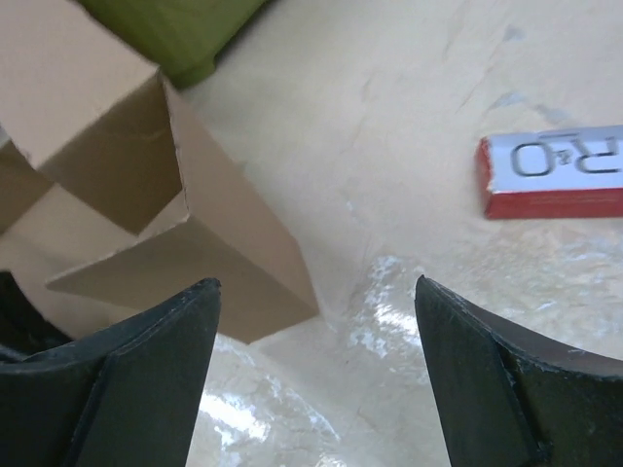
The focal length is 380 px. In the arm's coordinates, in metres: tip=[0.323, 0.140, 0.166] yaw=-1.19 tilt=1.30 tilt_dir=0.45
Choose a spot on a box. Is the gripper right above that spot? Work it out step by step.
Box: at (561, 172)
Going straight down, the gripper lands at: (365, 341)
Offset right in the image ≈ 0.138 m
Offset up in the image ≈ 0.094 m
Image right, in the arm's axes = (cos(yaw), sin(yaw)) = (cos(-1.19), sin(-1.19)) = (0.372, -0.928)
Image up, in the arm's axes = (-sin(yaw), cos(yaw)) = (0.928, 0.372)
Move = offset right · image right + offset up · image up = 0.138 · (0.372, -0.928) + 0.094 · (0.928, 0.372) = (0.139, -0.093) m
New position = tip + move = (0.323, 0.140) + (0.139, -0.093) = (0.462, 0.047) m
Distance to move = √(0.139² + (-0.093)²) = 0.167 m
Lined up (within 0.02 m)? 0.167 ≥ 0.02, so no
